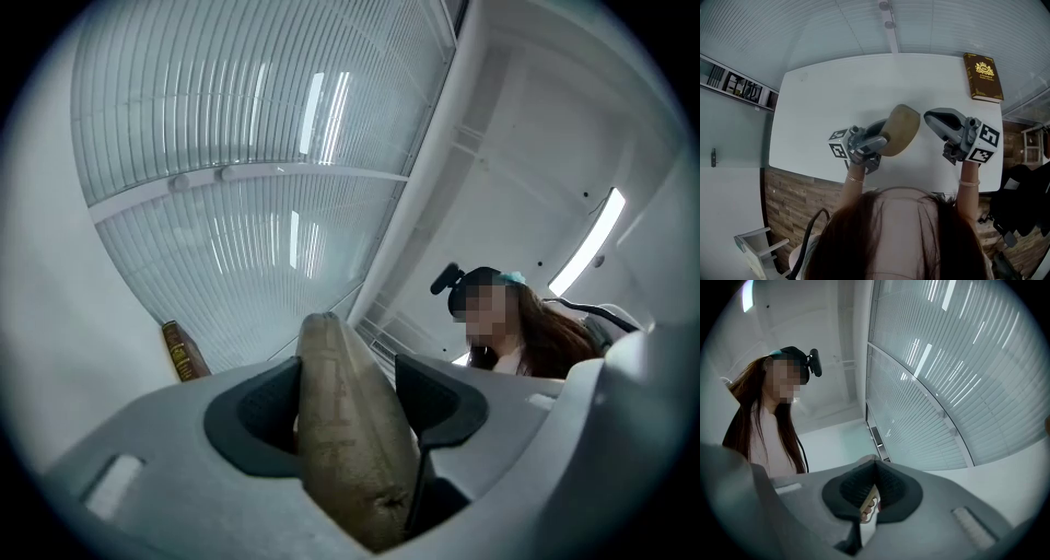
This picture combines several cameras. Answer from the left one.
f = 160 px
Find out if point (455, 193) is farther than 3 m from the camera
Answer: nope
